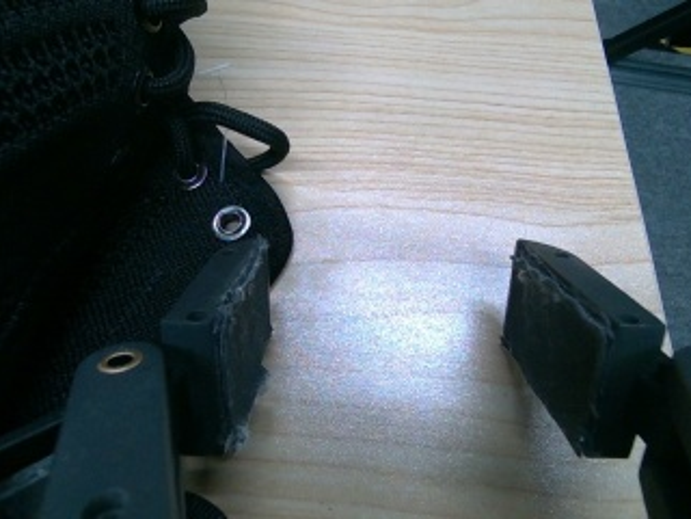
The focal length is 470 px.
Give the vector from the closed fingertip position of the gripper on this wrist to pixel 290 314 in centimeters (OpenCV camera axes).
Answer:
(-2.4, 0.7, 0.5)

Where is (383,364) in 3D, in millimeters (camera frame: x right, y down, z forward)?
(9, 25, 112)

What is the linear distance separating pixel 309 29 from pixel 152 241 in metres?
0.095

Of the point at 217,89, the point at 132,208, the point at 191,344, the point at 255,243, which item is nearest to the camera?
the point at 191,344

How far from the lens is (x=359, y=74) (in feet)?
0.502

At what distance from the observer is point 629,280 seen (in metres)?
0.121

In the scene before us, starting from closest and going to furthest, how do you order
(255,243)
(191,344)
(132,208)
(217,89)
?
1. (191,344)
2. (255,243)
3. (132,208)
4. (217,89)

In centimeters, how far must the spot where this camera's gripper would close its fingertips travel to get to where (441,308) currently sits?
1.6

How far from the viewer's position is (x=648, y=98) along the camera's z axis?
3.591ft

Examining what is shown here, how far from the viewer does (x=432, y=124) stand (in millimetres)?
144

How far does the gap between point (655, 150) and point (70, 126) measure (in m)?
1.209

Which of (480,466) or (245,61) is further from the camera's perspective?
(245,61)

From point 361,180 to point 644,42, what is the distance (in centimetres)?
121.7

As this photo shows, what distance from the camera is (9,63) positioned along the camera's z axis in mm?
73

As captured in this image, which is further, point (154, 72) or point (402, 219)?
point (402, 219)

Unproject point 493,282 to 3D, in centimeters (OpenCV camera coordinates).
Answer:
(3.8, 0.6, 12.1)

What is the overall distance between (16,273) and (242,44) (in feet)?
0.360

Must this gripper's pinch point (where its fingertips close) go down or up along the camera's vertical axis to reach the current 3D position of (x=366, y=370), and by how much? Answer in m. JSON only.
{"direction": "down", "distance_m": 0.020}

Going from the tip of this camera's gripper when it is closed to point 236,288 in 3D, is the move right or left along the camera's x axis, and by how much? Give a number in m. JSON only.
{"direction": "left", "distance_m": 0.028}

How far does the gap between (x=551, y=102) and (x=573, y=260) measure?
8.3 centimetres

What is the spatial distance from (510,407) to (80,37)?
0.380 ft

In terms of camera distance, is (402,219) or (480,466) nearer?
(480,466)

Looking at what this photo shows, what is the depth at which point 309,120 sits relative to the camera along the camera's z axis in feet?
0.474

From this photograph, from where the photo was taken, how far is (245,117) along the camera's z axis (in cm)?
12.1

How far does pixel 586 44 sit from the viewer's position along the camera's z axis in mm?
162

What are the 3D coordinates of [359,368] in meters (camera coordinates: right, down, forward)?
(0.003, 0.026, 0.112)

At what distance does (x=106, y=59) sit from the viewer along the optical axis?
90 mm
